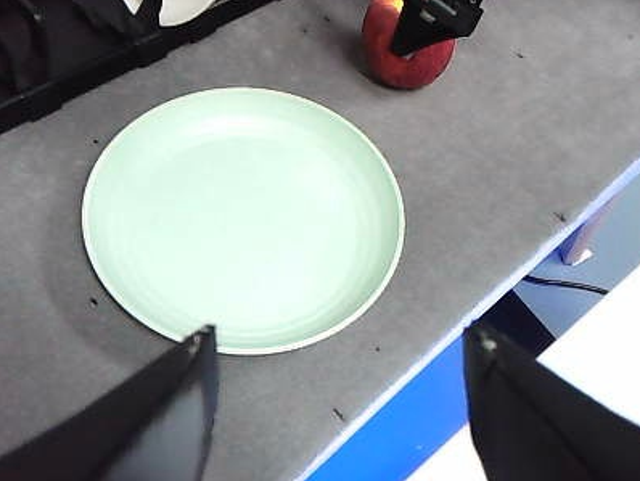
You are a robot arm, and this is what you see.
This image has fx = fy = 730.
**The apple at pixel [417, 69] or pixel [397, 349], farther from camera?
A. the apple at pixel [417, 69]
B. pixel [397, 349]**
A

**Compared with pixel [314, 369], is pixel [108, 454] farther from the camera?
A. Yes
B. No**
B

**Need depth of the green plate at pixel [243, 214] from the camera.
A. 96.4 centimetres
B. 23.8 centimetres
C. 47.9 centimetres**
C

**Estimate the camera's range to pixel [32, 343].
A. 19.6 centimetres
B. 42.7 centimetres**
B

**Looking at this photo, what's the depth of pixel [23, 345]?
A. 42.6 centimetres
B. 127.1 centimetres
C. 73.6 centimetres**
A

